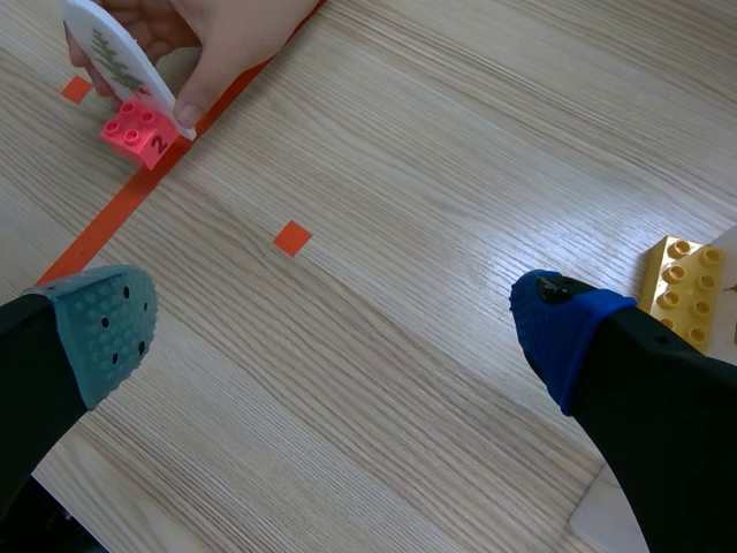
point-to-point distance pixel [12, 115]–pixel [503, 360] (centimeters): 40
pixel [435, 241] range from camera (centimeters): 29
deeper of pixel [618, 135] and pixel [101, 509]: pixel [618, 135]
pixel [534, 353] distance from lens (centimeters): 11
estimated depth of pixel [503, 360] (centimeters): 27
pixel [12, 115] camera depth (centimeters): 34
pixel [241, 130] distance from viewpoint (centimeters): 33
